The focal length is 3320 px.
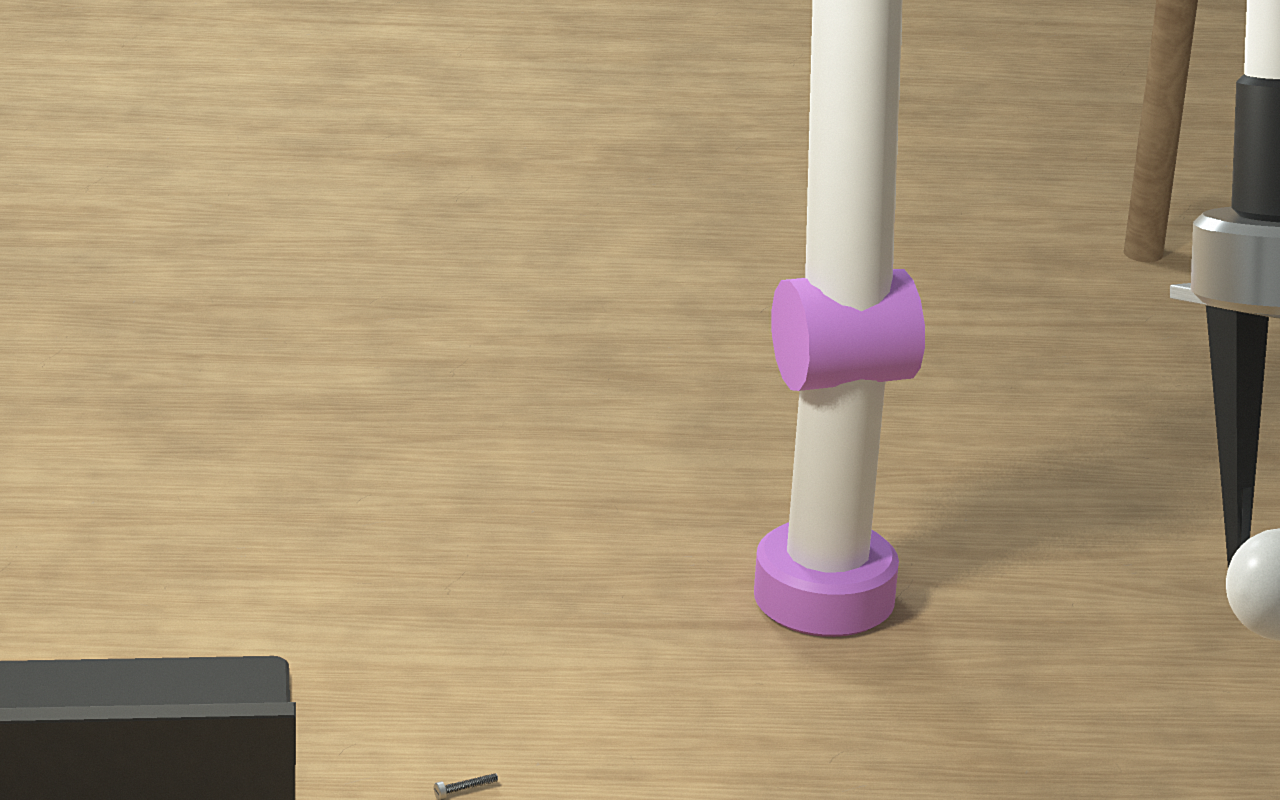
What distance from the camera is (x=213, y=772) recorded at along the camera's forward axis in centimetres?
153.0

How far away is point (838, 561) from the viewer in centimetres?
189.1

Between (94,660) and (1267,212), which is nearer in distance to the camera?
(1267,212)

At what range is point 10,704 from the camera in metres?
1.781

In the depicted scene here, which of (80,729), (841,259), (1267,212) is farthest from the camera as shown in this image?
(841,259)

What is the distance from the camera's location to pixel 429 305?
7.339ft

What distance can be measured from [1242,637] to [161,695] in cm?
61.9

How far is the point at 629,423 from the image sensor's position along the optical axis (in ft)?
6.914

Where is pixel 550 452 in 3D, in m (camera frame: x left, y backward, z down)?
(0.056, -2.070, 0.033)

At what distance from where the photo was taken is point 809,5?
8.988 feet

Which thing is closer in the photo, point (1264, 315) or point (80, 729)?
point (1264, 315)

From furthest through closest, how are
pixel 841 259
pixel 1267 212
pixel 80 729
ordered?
pixel 841 259 → pixel 80 729 → pixel 1267 212

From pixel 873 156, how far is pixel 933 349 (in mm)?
445

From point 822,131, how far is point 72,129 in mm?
849

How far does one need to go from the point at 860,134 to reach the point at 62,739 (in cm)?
55.9

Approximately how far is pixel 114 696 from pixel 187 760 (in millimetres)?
285

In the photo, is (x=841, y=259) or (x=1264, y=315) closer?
(x=1264, y=315)

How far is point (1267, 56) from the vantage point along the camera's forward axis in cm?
132.1

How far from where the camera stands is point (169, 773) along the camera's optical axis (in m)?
1.527

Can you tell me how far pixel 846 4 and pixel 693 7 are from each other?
978 mm

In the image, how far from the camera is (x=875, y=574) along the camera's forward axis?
189.5cm

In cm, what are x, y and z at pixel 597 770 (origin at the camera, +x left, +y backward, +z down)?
(2.3, -177.4, 19.8)

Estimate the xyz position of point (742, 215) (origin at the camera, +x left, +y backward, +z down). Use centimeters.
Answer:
(-7.3, -238.3, -13.2)
